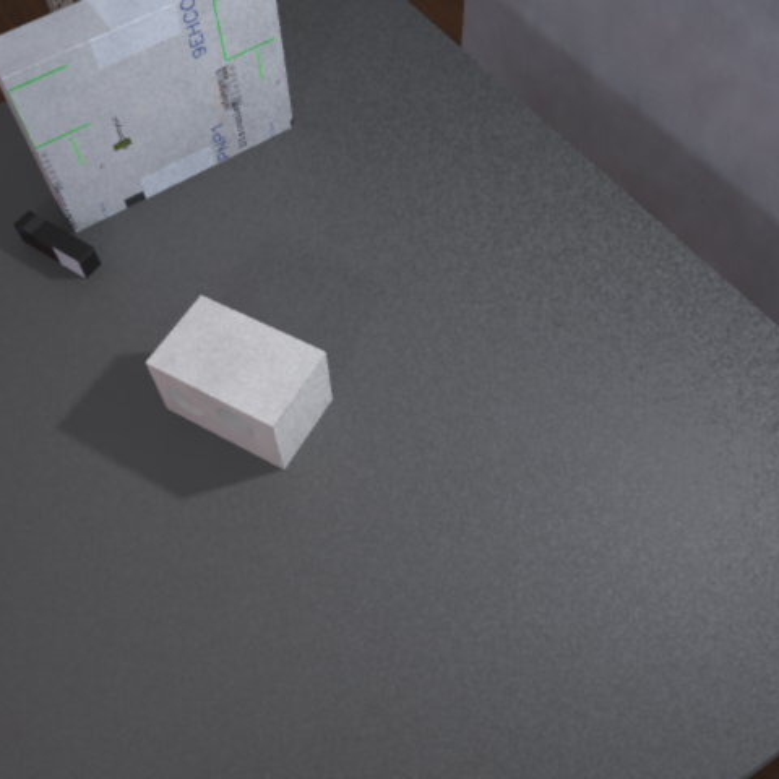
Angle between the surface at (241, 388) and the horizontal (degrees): 0
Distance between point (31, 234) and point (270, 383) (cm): 27.7
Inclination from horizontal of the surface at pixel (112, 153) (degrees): 90
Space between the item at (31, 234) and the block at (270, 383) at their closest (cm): 13.4
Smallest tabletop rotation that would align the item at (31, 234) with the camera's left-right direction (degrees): 34
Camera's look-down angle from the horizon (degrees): 58
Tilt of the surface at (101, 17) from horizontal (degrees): 0
